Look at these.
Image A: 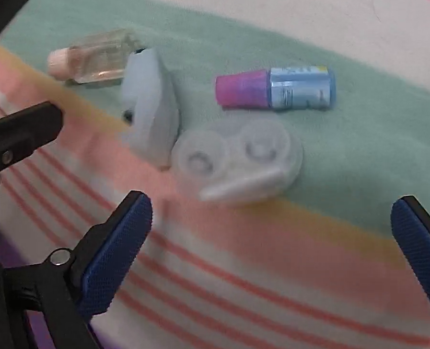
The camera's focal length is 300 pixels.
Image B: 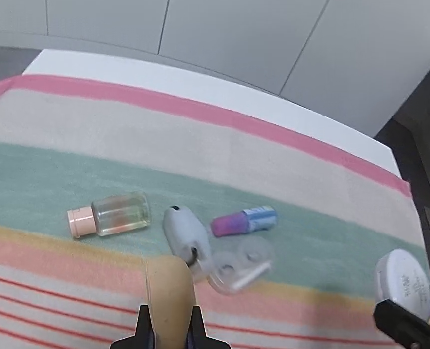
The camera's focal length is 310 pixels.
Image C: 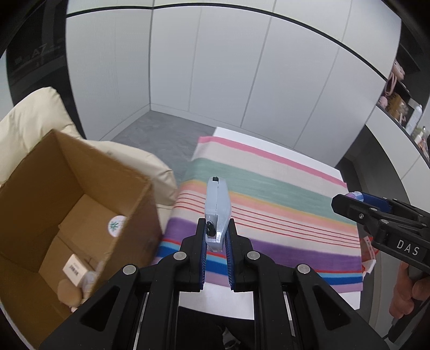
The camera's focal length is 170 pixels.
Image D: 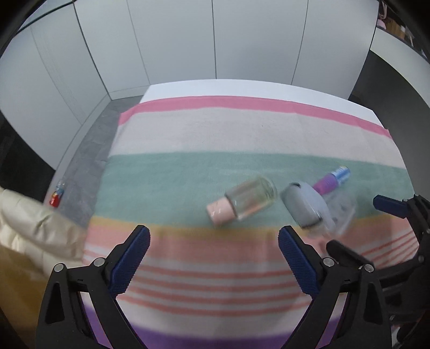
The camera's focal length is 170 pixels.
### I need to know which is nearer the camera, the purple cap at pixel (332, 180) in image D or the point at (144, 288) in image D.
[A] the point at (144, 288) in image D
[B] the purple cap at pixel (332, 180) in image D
A

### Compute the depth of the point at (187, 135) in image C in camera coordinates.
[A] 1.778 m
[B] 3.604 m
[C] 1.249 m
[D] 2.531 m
C

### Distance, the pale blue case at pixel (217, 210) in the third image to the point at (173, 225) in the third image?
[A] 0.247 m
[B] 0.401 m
A

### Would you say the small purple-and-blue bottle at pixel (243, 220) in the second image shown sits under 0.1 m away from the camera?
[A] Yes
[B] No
B

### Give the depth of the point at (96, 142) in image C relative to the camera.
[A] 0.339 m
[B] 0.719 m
A

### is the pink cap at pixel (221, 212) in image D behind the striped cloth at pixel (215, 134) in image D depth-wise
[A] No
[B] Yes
A

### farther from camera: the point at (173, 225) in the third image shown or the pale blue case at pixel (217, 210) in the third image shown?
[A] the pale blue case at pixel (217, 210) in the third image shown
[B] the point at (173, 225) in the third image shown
B

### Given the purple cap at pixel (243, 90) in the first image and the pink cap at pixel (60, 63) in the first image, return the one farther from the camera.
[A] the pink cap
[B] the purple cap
A

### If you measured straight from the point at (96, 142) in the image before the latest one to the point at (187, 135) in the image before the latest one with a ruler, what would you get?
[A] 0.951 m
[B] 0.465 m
A

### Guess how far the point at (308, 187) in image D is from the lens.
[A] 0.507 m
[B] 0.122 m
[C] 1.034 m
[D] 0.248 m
B

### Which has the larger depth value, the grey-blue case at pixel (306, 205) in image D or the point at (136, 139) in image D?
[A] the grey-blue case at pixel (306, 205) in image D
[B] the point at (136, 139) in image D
B

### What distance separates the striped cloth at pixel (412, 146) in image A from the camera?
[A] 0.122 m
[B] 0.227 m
A

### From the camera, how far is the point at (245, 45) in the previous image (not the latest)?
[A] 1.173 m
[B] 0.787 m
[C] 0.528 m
B

